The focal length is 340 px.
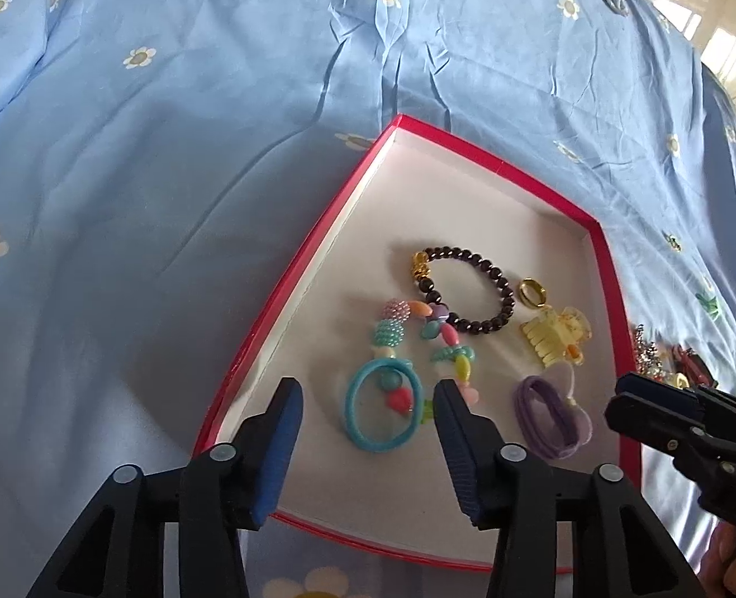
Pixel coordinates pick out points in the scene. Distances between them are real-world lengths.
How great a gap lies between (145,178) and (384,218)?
0.173m

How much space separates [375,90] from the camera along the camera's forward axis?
0.350 m

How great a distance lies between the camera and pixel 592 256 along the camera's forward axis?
0.260 m

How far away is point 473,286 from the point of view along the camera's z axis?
204 mm

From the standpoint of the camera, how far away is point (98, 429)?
0.110 metres

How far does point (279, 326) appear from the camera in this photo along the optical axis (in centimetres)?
14.6

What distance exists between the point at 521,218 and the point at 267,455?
0.268 meters

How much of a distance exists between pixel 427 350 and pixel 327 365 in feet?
0.165

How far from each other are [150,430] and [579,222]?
355 millimetres

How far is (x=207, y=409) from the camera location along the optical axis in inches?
4.98

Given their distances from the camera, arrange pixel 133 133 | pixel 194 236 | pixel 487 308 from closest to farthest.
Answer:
pixel 194 236 → pixel 487 308 → pixel 133 133

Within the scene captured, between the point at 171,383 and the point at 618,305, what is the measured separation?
28.4cm

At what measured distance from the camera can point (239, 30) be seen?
309mm

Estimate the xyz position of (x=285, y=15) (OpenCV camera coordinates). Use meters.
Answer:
(-0.102, -0.352, 0.312)

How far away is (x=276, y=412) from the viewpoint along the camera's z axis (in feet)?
0.308

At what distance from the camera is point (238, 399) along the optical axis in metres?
0.121

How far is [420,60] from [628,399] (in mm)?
439

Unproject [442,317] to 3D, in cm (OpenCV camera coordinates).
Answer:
(3.9, 1.0, 17.6)

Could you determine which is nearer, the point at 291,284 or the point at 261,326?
the point at 261,326

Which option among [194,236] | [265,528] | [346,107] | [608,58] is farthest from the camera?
[608,58]

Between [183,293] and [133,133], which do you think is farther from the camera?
[133,133]

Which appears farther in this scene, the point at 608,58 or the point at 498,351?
the point at 608,58

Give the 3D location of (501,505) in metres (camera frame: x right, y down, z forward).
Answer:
(0.030, 0.047, 0.064)
